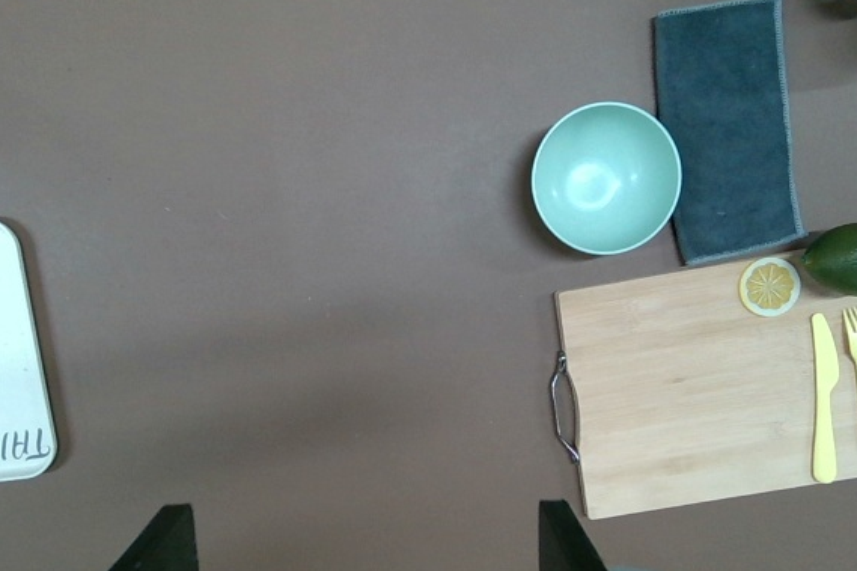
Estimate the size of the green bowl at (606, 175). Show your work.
Real size ~ 13.5 cm
Edge pixels: (606, 103), (606, 253)
Size in the image = 253 - 103 = 150 px
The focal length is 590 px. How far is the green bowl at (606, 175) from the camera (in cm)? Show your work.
Depth = focal length * real size / size in the image = 590 * 13.5 / 150 = 53.1 cm
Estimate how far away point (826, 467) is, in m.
0.58
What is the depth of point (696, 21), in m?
0.55
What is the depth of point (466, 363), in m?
0.59
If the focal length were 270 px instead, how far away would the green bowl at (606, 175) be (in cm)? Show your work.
Depth = focal length * real size / size in the image = 270 * 13.5 / 150 = 24.3 cm
